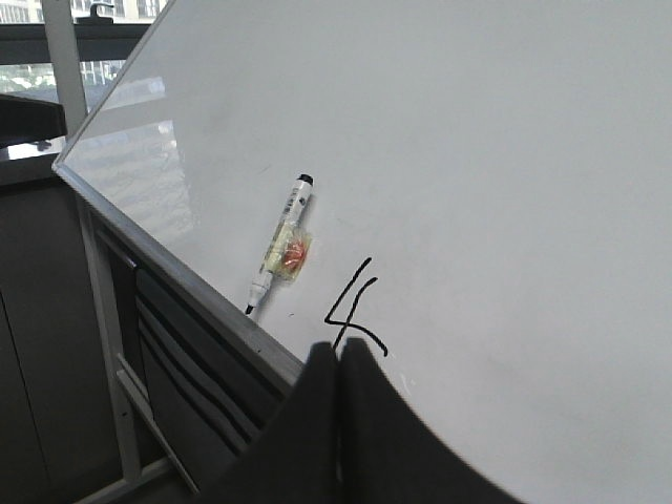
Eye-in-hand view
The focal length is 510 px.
Depth of the spot at pixel <345, 307> from the viewer?

39.7 centimeters

Depth of the spot at pixel <53, 485> from the viewer?

115.8 centimeters

Depth of the spot at pixel <276, 447> from the viewer?

7.3 centimeters

